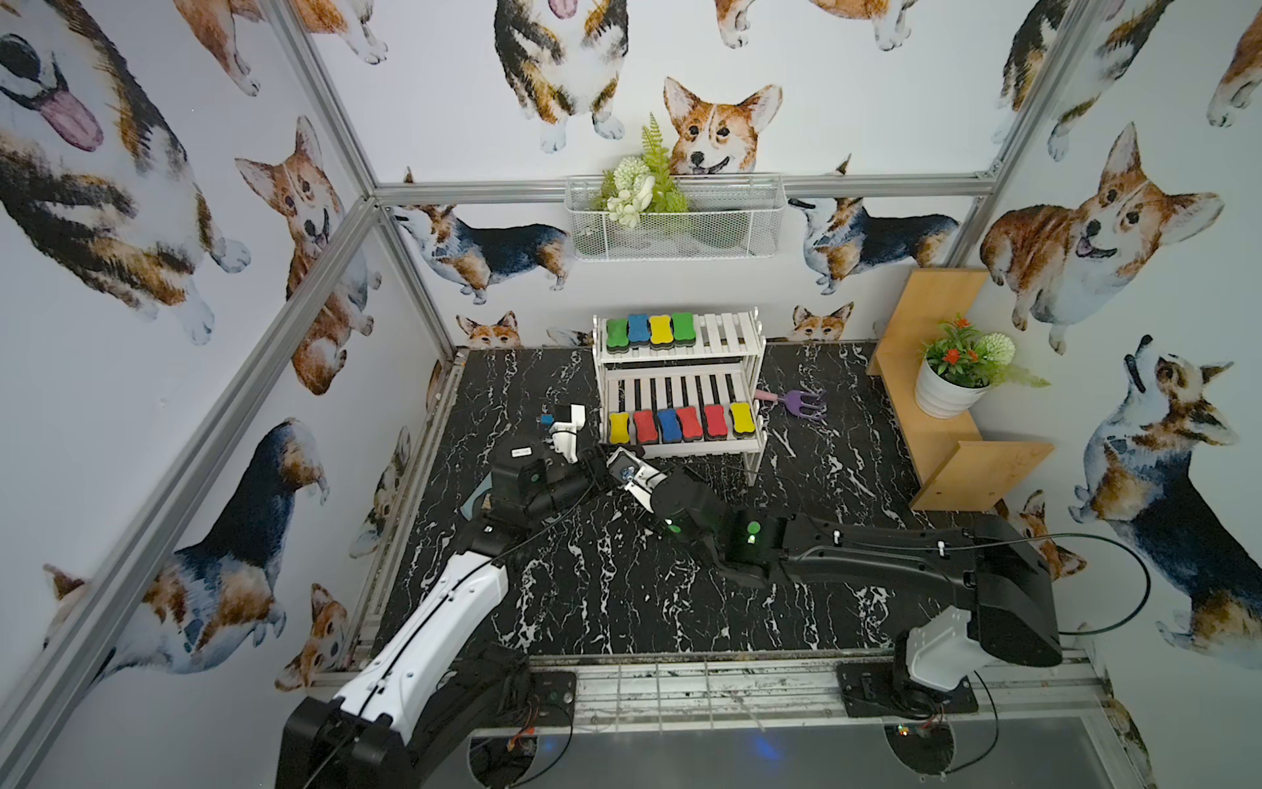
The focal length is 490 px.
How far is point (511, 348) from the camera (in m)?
1.257
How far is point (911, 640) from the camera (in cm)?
65.6
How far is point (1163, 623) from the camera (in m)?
0.669
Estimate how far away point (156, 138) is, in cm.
54.0
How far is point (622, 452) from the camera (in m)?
0.648
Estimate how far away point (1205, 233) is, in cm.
61.7
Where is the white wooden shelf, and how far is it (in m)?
(725, 354), 0.849 m
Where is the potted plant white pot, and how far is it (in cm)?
(960, 363), 90.2 cm
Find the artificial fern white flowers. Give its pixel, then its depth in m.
(635, 187), 0.803 m
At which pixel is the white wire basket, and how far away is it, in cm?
(722, 208), 95.5 cm
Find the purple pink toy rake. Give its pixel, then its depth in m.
(796, 400), 1.131 m
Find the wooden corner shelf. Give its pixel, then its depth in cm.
(955, 469), 83.1 cm
